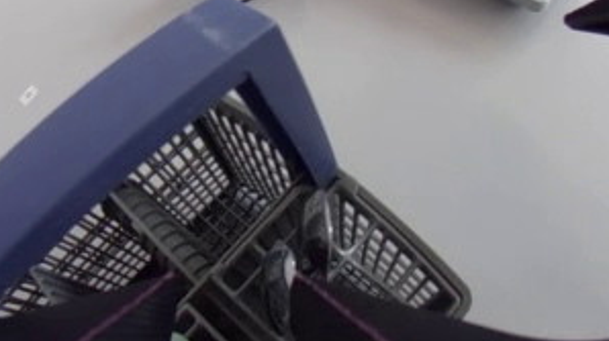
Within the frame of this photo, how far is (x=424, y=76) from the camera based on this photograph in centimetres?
31.4

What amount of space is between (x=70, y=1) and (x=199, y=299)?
0.38 m

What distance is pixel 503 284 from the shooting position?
25.4 cm

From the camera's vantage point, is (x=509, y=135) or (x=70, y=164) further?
(x=509, y=135)

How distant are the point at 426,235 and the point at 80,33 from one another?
0.34 meters

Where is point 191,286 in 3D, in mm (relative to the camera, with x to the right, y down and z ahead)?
(-40, 42, 159)

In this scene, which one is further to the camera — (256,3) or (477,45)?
(256,3)

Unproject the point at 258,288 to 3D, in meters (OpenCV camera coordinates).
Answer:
(-0.015, 0.039, 0.150)

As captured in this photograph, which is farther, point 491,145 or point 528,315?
point 491,145

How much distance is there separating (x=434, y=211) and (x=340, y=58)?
12.9cm

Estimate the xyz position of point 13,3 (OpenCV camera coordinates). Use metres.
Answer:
(-0.316, -0.190, 0.416)

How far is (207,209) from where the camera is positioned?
27.0 centimetres

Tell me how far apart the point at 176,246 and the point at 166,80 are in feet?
0.36

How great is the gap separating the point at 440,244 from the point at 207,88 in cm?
22.1

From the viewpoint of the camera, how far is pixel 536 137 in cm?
28.7

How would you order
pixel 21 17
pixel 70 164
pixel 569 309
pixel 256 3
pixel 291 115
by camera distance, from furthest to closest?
1. pixel 21 17
2. pixel 256 3
3. pixel 569 309
4. pixel 291 115
5. pixel 70 164

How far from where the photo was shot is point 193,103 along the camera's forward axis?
0.08 m

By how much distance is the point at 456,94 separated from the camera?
305 millimetres

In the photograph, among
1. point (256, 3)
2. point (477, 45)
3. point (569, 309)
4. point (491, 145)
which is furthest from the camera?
point (256, 3)

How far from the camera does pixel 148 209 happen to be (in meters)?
0.19

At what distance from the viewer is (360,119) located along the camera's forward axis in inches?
12.05

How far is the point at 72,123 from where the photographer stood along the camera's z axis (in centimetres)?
7.1

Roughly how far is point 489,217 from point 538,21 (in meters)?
0.17
